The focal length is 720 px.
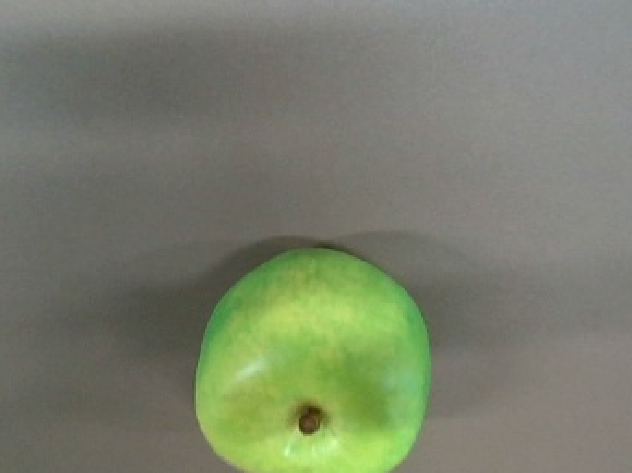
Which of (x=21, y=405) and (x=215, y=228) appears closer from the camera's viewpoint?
(x=215, y=228)

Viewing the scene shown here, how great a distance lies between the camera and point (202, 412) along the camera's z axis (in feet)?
0.750

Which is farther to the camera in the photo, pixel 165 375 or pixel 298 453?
pixel 165 375

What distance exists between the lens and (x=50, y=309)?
286 mm

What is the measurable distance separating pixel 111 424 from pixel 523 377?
17.2 cm

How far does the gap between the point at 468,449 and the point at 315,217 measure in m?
0.123

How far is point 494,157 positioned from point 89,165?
0.476ft

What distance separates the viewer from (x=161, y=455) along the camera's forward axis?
0.309m

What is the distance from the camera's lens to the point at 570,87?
242mm

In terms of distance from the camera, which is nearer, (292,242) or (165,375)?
(292,242)

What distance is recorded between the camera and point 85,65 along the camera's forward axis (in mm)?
250

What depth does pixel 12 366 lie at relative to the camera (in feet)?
0.974

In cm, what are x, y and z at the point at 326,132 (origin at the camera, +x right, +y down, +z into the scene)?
(0.4, -3.7, 25.3)

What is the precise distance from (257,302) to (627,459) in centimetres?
18.6

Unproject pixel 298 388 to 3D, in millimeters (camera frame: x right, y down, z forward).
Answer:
(-5, 46, 214)

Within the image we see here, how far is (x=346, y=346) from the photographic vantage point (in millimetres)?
212

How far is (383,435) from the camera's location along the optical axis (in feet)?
0.719

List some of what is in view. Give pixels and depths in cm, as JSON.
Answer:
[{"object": "round green apple", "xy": [313, 370], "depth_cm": 21.2}]
